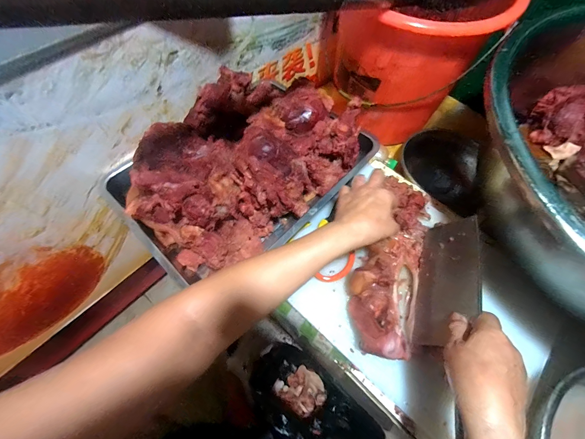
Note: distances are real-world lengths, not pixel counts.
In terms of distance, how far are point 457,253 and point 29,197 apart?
0.672 metres

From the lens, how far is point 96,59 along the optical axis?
1.256ft

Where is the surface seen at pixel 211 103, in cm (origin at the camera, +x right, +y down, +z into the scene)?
(-13.8, -19.9, 45.1)

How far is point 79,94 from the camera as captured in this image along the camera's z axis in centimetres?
39.3

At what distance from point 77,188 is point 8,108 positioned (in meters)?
0.156

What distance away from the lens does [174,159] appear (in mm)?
410

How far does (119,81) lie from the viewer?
42.3 cm

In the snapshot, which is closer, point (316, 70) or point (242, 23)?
point (242, 23)

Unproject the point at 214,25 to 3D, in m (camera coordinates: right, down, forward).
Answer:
(-0.143, -0.359, 0.485)

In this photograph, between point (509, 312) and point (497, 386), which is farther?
point (509, 312)

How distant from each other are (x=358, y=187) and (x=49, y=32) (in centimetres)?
43.8

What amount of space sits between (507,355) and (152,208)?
0.481 m

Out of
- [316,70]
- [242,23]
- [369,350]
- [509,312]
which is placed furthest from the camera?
[316,70]

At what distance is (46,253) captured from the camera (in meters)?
0.518

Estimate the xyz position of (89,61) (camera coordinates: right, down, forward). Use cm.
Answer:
(-29.0, -22.5, 37.7)

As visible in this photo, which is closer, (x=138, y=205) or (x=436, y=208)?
(x=138, y=205)

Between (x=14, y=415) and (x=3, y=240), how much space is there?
414mm

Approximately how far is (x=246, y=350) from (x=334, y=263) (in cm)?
73.8

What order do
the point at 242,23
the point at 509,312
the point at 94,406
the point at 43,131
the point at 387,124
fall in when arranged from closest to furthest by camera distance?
the point at 94,406, the point at 43,131, the point at 509,312, the point at 242,23, the point at 387,124

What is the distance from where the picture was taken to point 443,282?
0.373m

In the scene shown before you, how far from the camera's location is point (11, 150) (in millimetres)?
390

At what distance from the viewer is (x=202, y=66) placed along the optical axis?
0.514 meters

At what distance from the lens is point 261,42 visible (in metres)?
0.586
